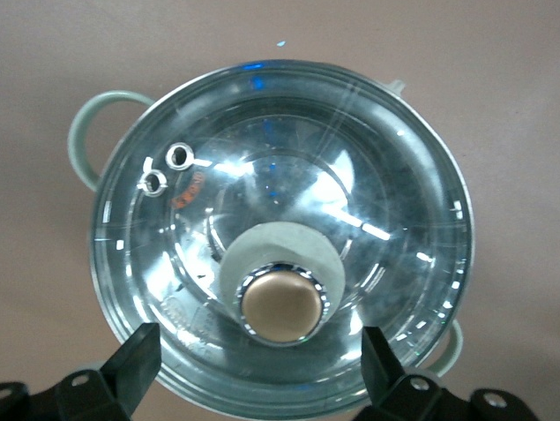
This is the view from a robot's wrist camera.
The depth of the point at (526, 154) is 33 centimeters.
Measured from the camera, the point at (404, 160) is 23 centimeters away.
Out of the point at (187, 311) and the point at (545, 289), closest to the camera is the point at (187, 311).
